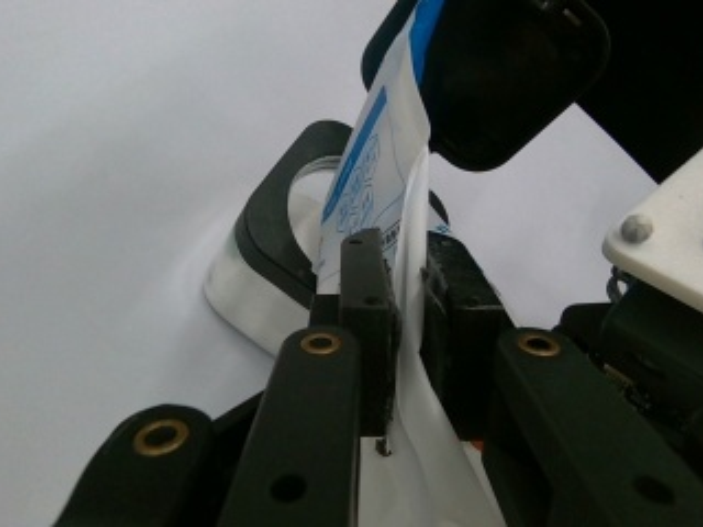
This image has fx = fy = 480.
d_depth(the point at (521,23), the point at (517,451)):
9 cm.
the point at (545,288) depth:
34 cm.
estimated 3D distance, the point at (376,64) to the point at (491,25):
4 cm.
which nearer the point at (304,345) vs the point at (7,451):
The point at (304,345).
depth of the point at (376,64):
19 cm.
